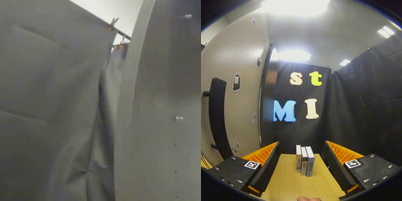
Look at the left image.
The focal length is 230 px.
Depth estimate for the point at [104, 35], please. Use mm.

1344 mm

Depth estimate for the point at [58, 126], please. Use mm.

1010 mm

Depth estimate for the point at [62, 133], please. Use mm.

1009 mm

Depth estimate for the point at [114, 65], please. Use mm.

1258 mm

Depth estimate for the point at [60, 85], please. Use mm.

1077 mm

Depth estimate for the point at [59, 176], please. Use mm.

925 mm

